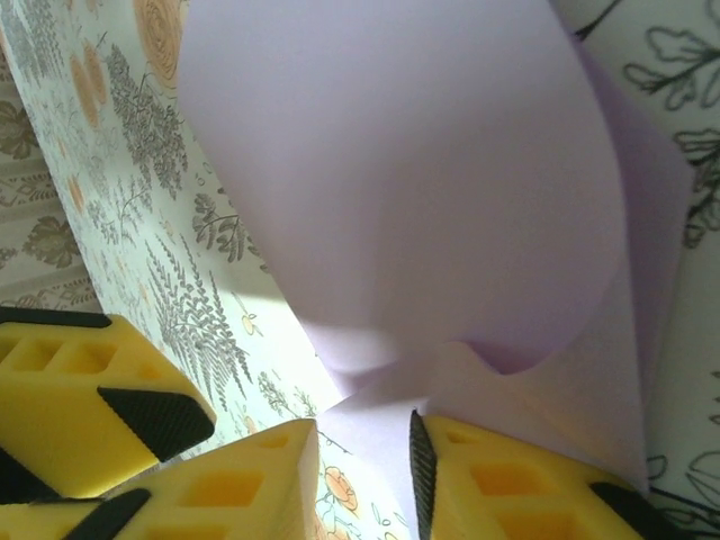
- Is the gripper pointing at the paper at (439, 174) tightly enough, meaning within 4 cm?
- nope
